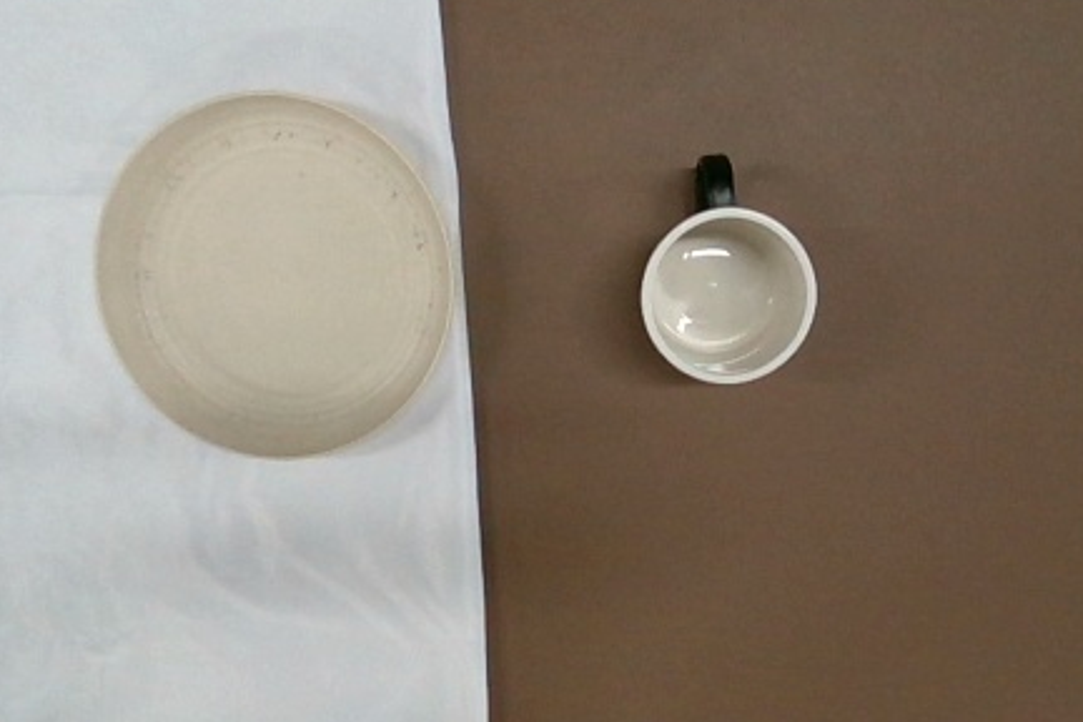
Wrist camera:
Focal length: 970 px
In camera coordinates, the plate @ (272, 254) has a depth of 23.1 inches.
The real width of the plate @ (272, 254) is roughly 8.5 inches.
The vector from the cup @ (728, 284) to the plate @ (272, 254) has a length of 10.9 inches.
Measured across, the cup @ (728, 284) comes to 3.7 inches.
